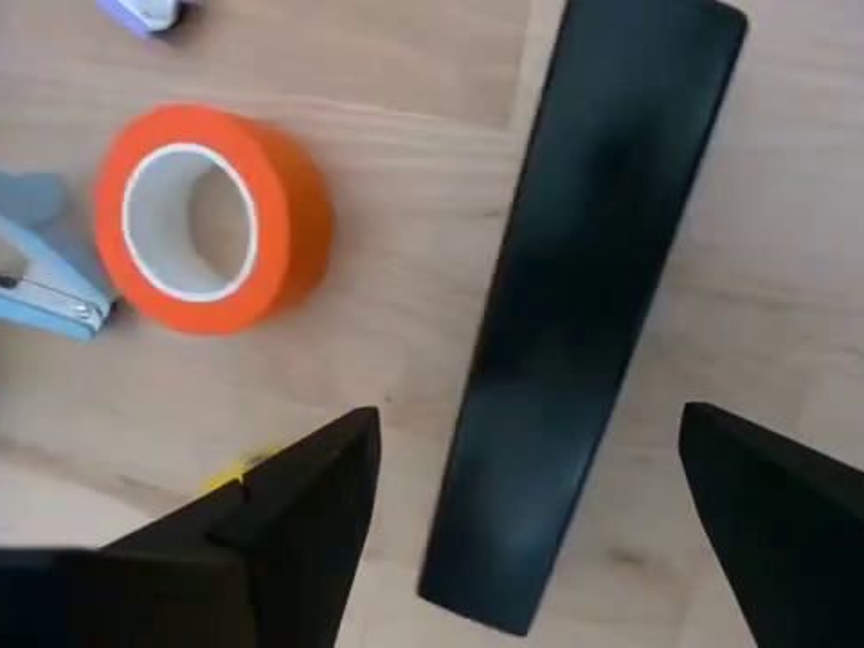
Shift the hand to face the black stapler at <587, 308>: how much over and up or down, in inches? right: 0.4 / up: 0.8
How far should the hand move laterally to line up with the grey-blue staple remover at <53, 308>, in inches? left: 5.7
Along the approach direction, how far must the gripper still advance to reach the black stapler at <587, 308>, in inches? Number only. 0.3
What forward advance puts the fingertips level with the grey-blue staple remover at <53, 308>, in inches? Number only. 3.1
